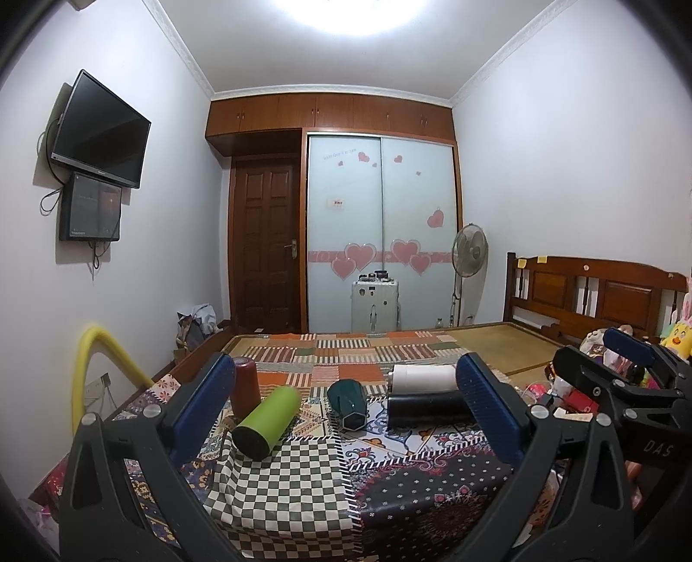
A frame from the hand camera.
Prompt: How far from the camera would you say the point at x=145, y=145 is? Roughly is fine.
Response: Around 1.10 metres.

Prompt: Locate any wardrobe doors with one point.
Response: x=376, y=233

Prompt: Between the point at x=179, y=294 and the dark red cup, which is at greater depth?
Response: The point at x=179, y=294.

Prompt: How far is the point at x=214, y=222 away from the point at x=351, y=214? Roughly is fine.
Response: Around 1.53 metres.

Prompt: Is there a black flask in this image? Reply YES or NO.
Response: YES.

